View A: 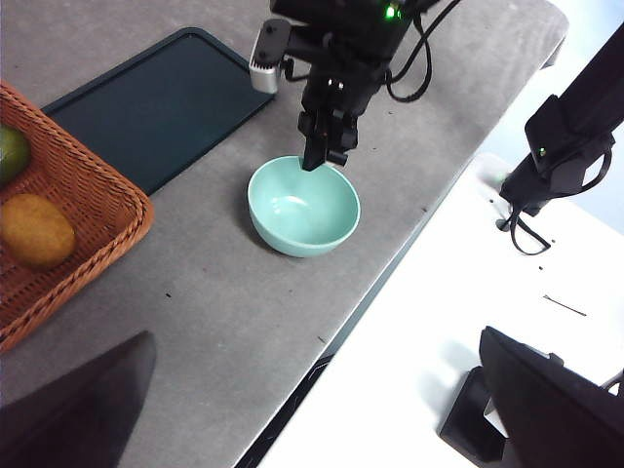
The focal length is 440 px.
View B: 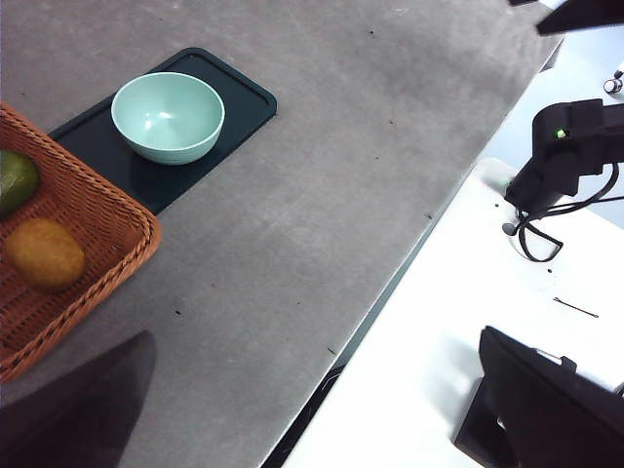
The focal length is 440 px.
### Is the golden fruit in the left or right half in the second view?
left

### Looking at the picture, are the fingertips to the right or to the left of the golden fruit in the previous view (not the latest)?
right

